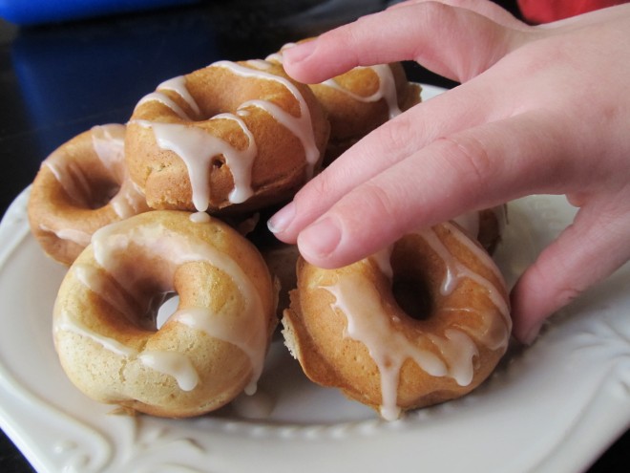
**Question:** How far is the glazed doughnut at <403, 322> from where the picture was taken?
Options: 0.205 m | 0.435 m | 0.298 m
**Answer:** 0.298 m

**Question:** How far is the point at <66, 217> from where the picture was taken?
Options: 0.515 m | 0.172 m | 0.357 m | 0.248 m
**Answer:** 0.357 m

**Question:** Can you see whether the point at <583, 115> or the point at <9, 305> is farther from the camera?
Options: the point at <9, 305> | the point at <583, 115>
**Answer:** the point at <9, 305>

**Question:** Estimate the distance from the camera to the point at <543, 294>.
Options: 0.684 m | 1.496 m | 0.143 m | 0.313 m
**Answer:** 0.313 m

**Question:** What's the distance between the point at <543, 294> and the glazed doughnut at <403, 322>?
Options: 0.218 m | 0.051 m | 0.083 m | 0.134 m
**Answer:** 0.051 m

